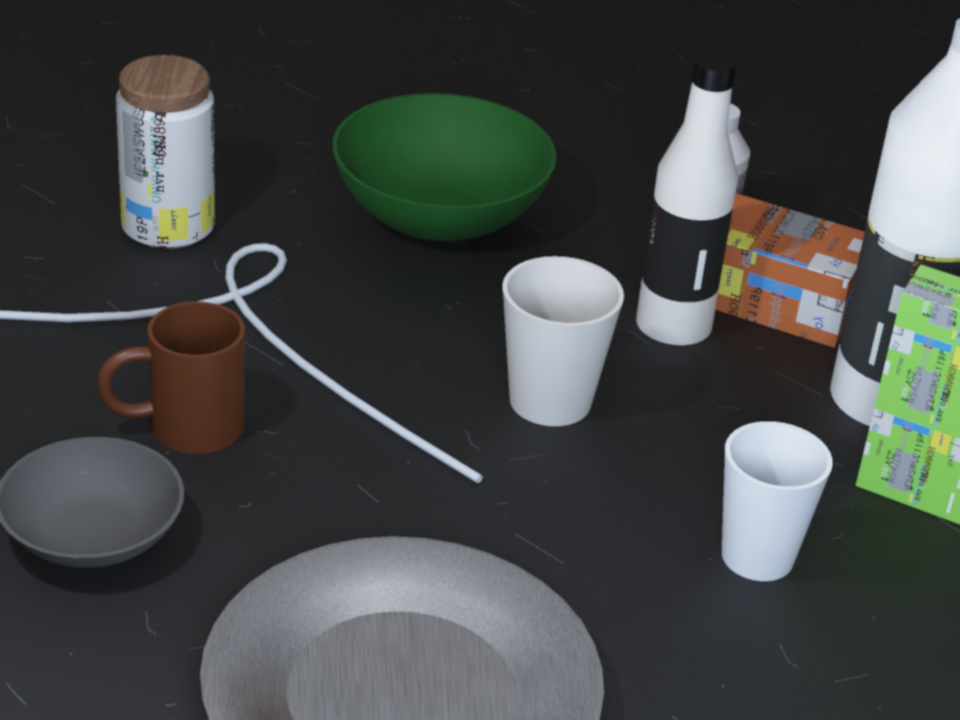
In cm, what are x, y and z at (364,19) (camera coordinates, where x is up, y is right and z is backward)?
(33.4, -11.3, -194.3)

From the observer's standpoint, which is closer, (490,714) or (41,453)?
(490,714)

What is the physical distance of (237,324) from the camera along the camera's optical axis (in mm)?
1381

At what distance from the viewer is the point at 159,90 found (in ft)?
4.975

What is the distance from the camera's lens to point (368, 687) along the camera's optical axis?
3.990 feet

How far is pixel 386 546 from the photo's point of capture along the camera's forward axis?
4.255ft

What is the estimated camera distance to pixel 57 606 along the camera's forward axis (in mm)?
1259

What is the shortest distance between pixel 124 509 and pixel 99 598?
0.083m

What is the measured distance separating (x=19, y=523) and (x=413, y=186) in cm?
52.8

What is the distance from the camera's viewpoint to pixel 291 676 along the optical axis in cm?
121.9

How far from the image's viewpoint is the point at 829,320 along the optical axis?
5.046 ft

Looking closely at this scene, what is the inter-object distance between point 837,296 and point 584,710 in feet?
1.546

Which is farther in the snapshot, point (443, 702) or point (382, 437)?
point (382, 437)

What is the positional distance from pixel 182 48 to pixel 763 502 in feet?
2.772

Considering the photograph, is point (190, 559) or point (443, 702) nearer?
point (443, 702)

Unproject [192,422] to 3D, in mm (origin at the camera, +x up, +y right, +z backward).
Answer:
(-43, -200, -1374)

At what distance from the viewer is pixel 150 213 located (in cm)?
156.8
